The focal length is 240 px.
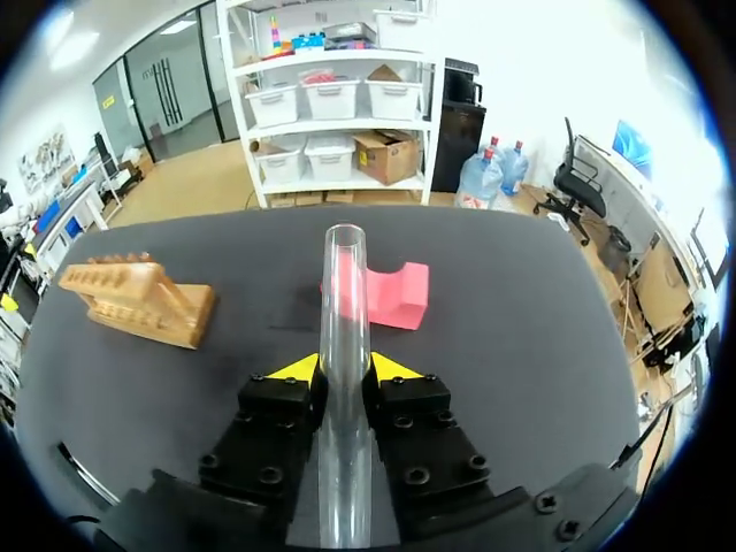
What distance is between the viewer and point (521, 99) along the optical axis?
121.7 centimetres

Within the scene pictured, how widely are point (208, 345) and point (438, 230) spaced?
0.28 meters

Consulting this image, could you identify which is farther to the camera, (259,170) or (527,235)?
(259,170)

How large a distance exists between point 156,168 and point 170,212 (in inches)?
72.98

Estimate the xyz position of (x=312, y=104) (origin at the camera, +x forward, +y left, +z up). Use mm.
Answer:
(1082, 221, 882)

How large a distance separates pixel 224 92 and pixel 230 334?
350.7 centimetres

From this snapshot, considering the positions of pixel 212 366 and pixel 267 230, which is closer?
pixel 212 366

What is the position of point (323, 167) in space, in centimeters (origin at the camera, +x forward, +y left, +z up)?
(140.2, 18.2, 61.9)

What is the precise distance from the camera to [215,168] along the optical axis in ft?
7.22

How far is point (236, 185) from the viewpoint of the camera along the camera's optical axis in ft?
6.21

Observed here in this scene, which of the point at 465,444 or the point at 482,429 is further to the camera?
the point at 482,429

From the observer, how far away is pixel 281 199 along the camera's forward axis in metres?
1.62

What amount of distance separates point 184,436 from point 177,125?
4058 millimetres

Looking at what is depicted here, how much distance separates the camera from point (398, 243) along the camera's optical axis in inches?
10.76

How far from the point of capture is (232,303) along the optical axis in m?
0.22

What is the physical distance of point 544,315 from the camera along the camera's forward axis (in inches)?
7.90

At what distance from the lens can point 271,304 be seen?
22.4 cm

